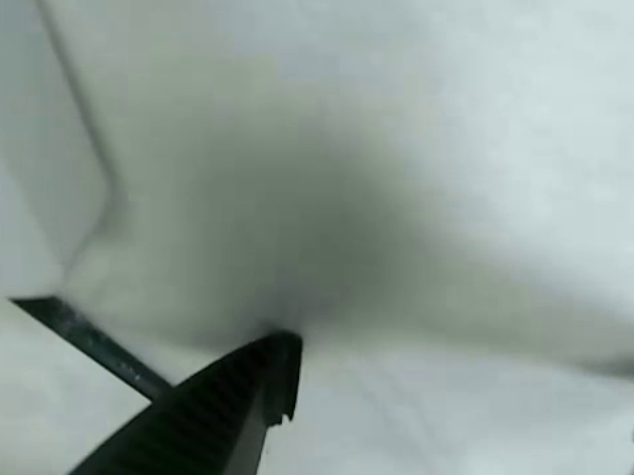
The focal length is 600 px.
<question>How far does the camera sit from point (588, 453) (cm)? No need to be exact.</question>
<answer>15</answer>
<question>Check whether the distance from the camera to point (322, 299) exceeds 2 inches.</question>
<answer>Yes.</answer>
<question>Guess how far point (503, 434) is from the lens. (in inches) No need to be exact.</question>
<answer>6</answer>
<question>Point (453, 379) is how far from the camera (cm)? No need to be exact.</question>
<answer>13</answer>
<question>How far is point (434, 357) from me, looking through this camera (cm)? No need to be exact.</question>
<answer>13</answer>
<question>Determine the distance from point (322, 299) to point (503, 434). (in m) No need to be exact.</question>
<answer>0.06</answer>
